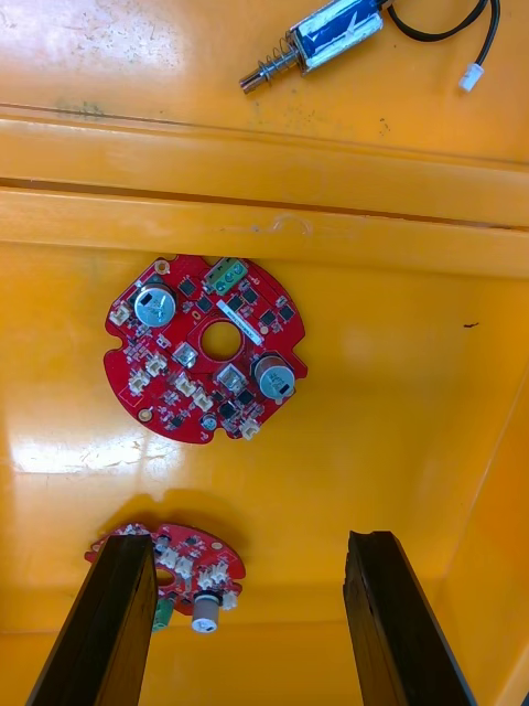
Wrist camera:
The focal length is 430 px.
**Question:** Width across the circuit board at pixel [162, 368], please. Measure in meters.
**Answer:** 0.081

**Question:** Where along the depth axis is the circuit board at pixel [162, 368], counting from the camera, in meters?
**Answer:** 0.197

